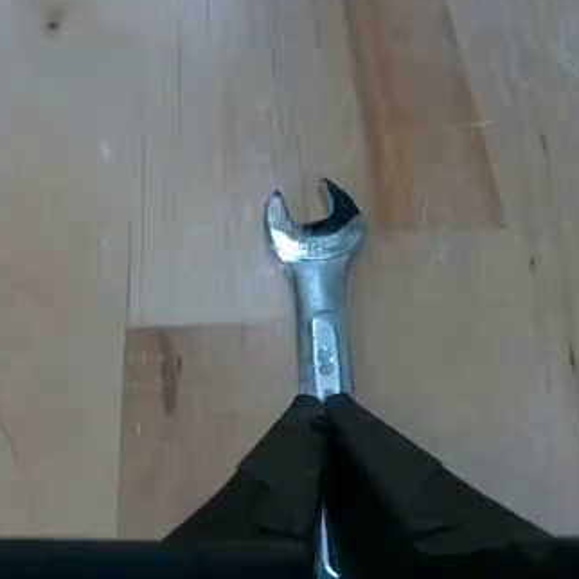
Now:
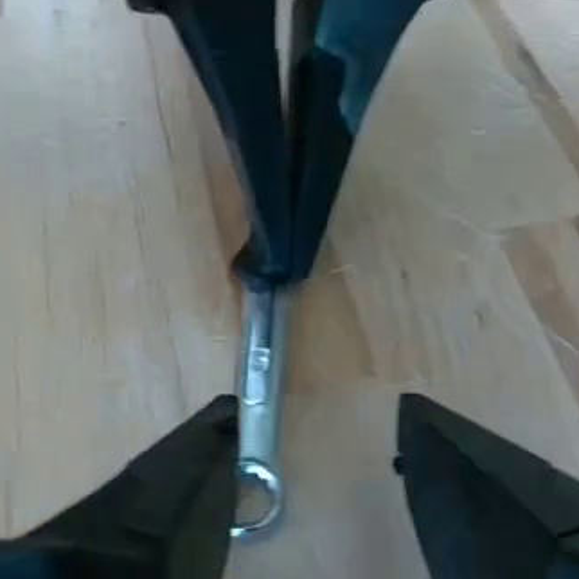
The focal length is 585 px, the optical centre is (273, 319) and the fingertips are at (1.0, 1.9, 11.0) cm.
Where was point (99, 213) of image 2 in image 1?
[236, 39]
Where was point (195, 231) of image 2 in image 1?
[330, 69]
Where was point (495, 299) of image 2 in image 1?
out of view
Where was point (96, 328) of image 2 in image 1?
[223, 143]
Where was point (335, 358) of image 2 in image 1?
[461, 206]
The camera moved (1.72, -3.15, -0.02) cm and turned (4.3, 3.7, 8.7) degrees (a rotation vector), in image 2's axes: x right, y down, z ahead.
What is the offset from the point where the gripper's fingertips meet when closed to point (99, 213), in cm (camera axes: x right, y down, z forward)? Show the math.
Same point in image 1: (236, 39)
Lens distortion: small
Without the rotation = (236, 39) rotated by (-4.3, -3.7, -8.7) degrees = (162, 100)
Disparity in y = 100 - 213 = -113 px
Pixels from centre = 100 - 319 = -219 px
Depth = (focal length * move down - pixels from centre * move ahead) / disparity = (585 * (-3.15) - (-219) * (-0.02)) / (-113) = (-1842.75 - 4.38) / (-113) = -1847.13 / (-113) = 16.3 cm
Right of the camera = (x - centre x) * depth / focal length = (99 - 273) * 16.3 / 585 = -4.8 cm
Down from the camera = (y - centre y) * depth / focal length = (213 - 319) * 16.3 / 585 = -3.0 cm
Offset = (right, down, depth) - fingertips = (-4.8, -3.0, 16.3) - (1.0, 1.9, 11.0) = (-5.8, -4.9, 5.3) cm
Between the fingers? no
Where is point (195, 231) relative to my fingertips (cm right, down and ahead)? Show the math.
Same point in image 1: (330, 69)
Lens distortion: small
Without the rotation = (330, 69) rotated by (-4.3, -3.7, -8.7) degrees = (257, 117)
Disparity in y = 117 - 231 = -114 px
Pixels from centre = 117 - 319 = -202 px
Depth = (focal length * move down - pixels from centre * move ahead) / disparity = (585 * (-3.15) - (-202) * (-0.02)) / (-114) = (-1842.75 - 4.04) / (-114) = -1846.79 / (-114) = 16.2 cm
Right of the camera = (x - centre x) * depth / focal length = (195 - 273) * 16.2 / 585 = -2.2 cm
Down from the camera = (y - centre y) * depth / focal length = (231 - 319) * 16.2 / 585 = -2.4 cm
Offset = (right, down, depth) - fingertips = (-2.2, -2.4, 16.2) - (1.0, 1.9, 11.0) = (-3.2, -4.3, 5.2) cm
Between the fingers? no
